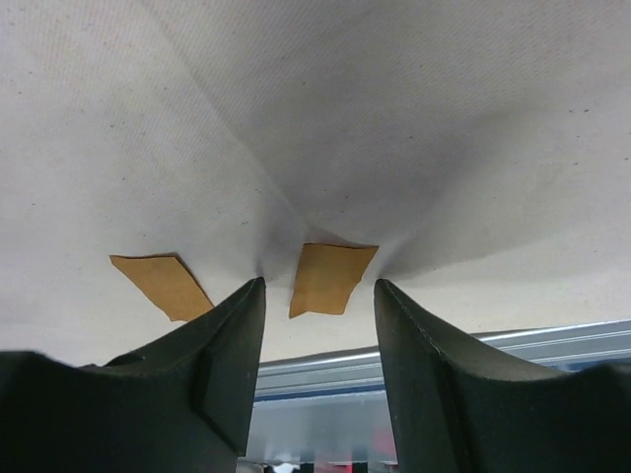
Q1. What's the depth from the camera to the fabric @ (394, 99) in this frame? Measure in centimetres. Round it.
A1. 9 cm.

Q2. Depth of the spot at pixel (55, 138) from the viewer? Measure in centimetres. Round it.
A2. The depth is 10 cm.

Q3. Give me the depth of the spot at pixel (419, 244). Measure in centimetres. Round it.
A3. It's about 13 cm away.

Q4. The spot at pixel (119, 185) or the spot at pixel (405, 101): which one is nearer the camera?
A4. That would be the spot at pixel (405, 101).

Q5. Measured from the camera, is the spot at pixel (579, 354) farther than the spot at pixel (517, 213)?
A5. yes

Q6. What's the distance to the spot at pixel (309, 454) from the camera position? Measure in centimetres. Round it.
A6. Around 61 cm.

